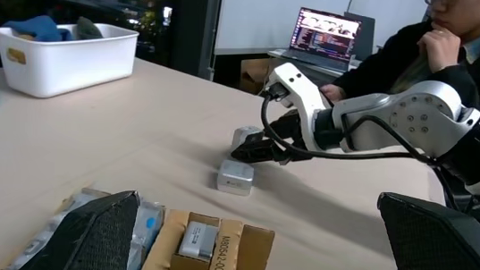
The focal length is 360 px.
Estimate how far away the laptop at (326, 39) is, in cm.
155.0
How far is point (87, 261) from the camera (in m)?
0.068
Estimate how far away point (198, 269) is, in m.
0.230
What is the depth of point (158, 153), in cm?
46.1
